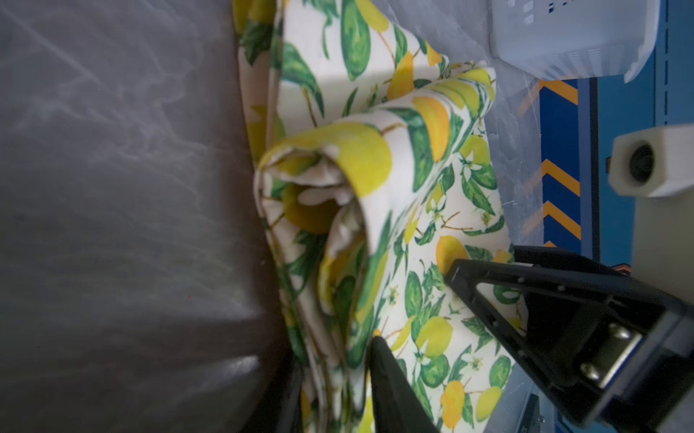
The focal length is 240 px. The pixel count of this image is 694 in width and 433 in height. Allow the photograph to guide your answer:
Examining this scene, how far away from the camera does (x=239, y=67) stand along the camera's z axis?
0.265 ft

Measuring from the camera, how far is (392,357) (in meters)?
0.080

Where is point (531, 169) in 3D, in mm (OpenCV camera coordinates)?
(315, -66, 397)

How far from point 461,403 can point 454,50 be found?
24.5cm

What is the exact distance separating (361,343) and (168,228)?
0.211 feet

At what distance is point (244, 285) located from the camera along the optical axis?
0.274 ft

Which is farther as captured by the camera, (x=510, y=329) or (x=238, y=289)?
(x=510, y=329)

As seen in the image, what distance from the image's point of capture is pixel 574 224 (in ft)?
1.624

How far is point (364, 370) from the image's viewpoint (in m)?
0.079

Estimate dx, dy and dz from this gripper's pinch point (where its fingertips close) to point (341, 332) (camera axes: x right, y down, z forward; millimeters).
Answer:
(1, -15, -18)

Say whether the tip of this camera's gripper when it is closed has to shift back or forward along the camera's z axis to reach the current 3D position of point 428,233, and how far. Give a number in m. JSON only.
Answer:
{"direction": "forward", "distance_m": 0.049}

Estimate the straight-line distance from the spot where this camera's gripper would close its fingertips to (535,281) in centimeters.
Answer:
10.5

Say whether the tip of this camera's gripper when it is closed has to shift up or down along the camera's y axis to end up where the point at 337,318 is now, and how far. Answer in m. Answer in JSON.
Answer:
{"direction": "up", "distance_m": 0.020}

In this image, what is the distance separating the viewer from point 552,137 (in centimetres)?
49.4

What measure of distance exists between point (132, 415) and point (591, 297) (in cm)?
17.7

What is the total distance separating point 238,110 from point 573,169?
64.3 centimetres

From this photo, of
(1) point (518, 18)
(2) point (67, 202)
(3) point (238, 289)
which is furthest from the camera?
(1) point (518, 18)

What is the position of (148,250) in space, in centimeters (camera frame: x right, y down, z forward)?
(-5.2, 1.0, 6.6)

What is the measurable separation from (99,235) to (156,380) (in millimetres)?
40

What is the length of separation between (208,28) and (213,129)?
2.9cm

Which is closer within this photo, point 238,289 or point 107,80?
point 107,80

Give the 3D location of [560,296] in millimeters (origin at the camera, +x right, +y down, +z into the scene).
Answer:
(106, 38, 116)

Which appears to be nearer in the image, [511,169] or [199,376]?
[199,376]

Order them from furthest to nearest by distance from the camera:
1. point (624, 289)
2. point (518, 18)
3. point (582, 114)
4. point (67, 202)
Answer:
point (582, 114)
point (518, 18)
point (624, 289)
point (67, 202)

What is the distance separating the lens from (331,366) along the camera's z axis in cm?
7.8

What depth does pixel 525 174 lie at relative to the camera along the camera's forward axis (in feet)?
1.204

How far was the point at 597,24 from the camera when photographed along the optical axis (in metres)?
0.192
